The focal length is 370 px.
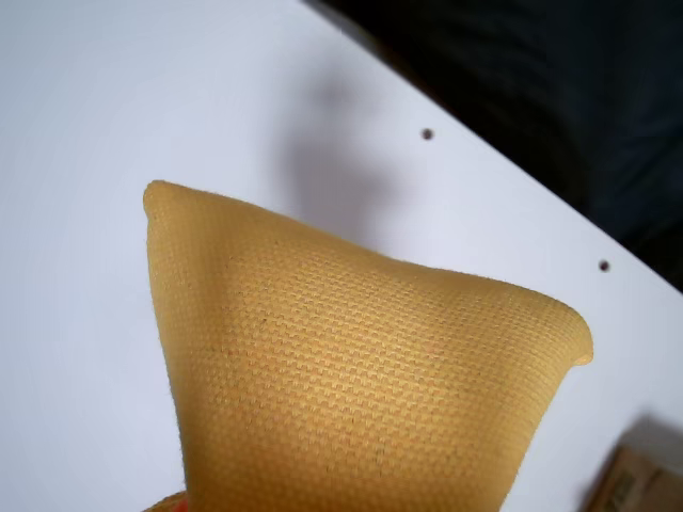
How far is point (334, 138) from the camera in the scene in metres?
0.251

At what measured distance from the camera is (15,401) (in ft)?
0.736

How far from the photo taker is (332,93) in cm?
24.8

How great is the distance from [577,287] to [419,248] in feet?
0.397

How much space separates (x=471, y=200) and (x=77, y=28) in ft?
0.900

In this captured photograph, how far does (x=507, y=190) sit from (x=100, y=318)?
28.8cm

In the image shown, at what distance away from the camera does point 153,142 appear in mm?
228

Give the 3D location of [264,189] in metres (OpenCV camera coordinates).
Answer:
(-0.049, -0.047, 0.240)

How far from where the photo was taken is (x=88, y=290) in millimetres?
228

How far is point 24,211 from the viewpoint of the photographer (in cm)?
22.0

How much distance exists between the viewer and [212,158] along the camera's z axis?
0.768ft

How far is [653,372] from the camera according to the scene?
0.894ft

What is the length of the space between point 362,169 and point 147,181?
137mm

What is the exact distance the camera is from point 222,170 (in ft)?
0.773

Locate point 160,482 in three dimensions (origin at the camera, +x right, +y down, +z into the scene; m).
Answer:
(-0.115, 0.143, 0.240)

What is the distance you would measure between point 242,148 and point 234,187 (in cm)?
2.5

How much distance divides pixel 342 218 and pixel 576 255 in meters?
0.176

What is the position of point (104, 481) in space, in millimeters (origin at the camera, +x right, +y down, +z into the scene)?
(-149, 140, 235)
